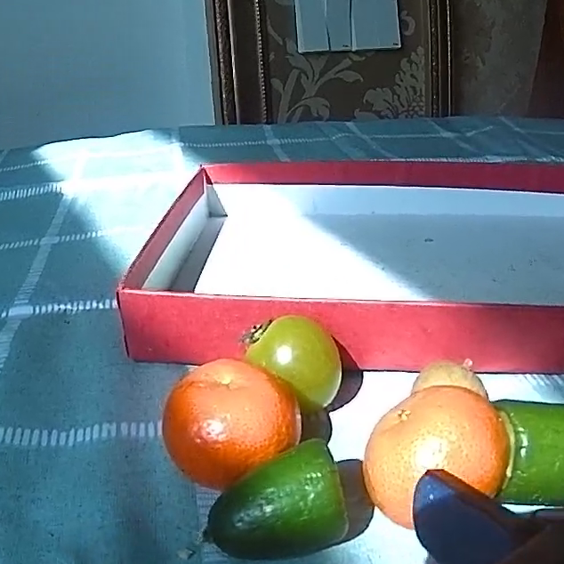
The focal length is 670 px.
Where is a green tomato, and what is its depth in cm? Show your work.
Position in the image: (294, 349)
Edge pixels: (261, 325), (337, 389)
Size in pixels = sqrt((337 - 261)^2 + (389 - 325)^2) = 99 px
Actual size ≈ 3.6 cm
Distance = focal length * actual size / size in pixels = 670 * 3.6 / 99 = 24.4 cm
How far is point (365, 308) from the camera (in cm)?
24.2
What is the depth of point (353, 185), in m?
0.41
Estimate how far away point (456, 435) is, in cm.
17.0
